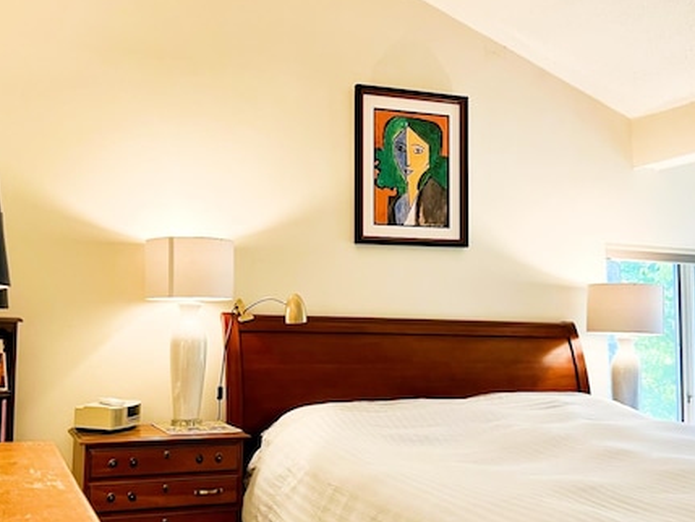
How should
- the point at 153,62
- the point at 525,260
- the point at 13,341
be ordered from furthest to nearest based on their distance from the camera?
the point at 525,260 > the point at 153,62 > the point at 13,341

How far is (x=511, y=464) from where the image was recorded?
2.60 metres

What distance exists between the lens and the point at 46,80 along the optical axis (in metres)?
3.38

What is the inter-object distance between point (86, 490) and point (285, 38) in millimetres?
2320

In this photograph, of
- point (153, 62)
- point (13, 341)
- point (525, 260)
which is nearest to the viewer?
point (13, 341)

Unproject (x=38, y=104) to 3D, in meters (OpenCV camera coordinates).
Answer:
(-1.36, -0.69, 3.36)

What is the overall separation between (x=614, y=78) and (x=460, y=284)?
1460mm

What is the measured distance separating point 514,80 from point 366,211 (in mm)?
1238

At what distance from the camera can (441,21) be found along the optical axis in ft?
14.1

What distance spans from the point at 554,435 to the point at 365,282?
4.44 feet

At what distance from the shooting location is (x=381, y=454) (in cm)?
265

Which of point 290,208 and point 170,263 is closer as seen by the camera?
point 170,263

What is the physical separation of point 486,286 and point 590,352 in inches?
30.4

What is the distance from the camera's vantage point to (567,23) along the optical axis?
4.02m

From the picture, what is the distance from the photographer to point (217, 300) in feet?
11.5

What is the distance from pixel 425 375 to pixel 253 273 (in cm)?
101

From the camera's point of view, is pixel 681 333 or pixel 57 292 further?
pixel 681 333

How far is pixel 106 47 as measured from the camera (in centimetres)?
350

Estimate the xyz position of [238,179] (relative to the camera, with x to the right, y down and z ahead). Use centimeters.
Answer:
(-52, -39, 372)

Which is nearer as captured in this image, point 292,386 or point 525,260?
point 292,386

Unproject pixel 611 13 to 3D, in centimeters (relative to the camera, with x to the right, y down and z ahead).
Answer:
(127, -120, 382)

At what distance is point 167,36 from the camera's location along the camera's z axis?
3.62m

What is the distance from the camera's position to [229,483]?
3.12 meters
